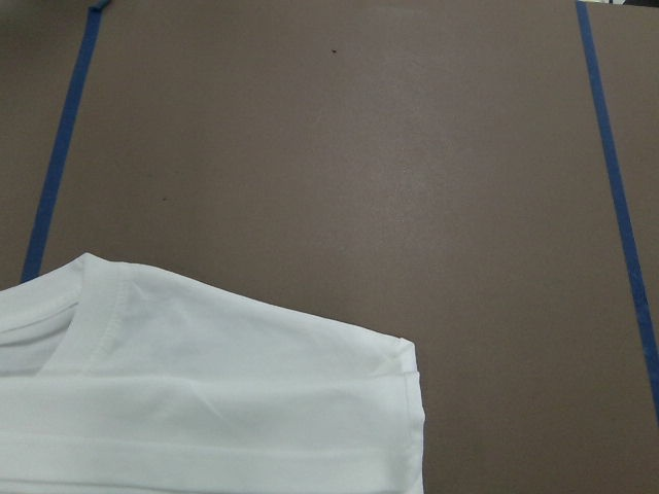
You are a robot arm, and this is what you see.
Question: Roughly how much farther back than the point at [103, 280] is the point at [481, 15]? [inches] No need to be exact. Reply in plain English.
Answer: The point at [481, 15] is farther by 4 inches.

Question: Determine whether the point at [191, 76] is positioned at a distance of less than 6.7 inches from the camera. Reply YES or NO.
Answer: NO

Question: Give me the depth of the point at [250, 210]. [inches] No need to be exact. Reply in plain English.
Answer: Close to 13 inches.

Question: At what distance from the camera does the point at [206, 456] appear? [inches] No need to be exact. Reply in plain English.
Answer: The depth is 10 inches.

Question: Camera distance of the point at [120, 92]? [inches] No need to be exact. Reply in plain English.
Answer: Approximately 14 inches.

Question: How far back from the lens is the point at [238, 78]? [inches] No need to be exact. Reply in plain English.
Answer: 14 inches or so.

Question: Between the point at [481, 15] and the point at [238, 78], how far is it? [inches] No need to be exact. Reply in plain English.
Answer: Around 8 inches.

